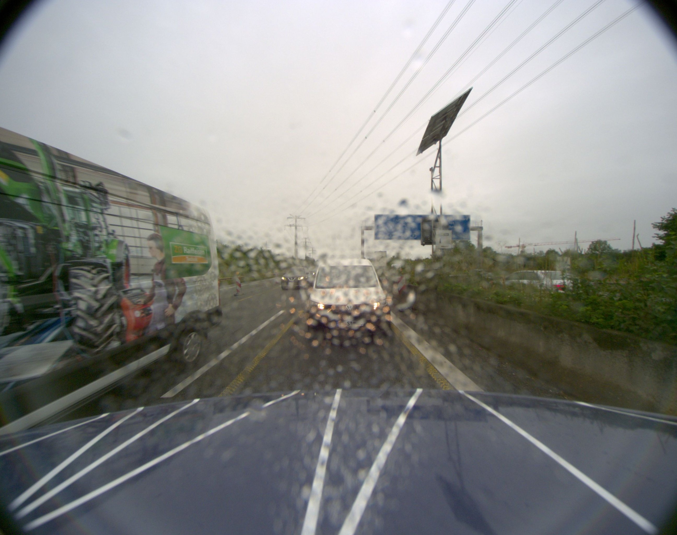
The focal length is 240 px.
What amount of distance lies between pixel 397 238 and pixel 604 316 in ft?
125

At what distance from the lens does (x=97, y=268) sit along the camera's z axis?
2330mm

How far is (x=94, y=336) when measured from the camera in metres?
2.28

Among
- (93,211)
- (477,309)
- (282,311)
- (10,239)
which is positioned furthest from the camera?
(282,311)

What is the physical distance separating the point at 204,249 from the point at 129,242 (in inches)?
58.5

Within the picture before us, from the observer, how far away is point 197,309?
394 cm

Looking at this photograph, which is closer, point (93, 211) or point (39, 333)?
point (39, 333)

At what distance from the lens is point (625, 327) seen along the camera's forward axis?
93.1 inches

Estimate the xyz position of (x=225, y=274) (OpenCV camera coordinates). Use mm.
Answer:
(-15555, 616, 32269)

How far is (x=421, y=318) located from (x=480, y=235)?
131 feet

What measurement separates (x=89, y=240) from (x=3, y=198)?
2.10 feet

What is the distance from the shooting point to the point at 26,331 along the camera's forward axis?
1761 millimetres

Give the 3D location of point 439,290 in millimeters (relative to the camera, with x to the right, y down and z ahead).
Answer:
(2948, 592, 7002)

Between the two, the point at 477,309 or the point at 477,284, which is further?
the point at 477,284

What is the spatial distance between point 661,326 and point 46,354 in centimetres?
509

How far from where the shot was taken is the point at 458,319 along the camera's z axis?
5.39 m

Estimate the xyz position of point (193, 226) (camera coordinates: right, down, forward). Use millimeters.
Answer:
(-2469, -734, 4025)

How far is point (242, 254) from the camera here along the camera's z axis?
47.7 metres

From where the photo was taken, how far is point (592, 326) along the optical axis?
9.15 ft

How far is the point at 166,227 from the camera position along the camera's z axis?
11.0ft

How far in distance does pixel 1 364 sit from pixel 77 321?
0.53 metres

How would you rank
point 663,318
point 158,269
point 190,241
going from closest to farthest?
point 663,318 → point 158,269 → point 190,241
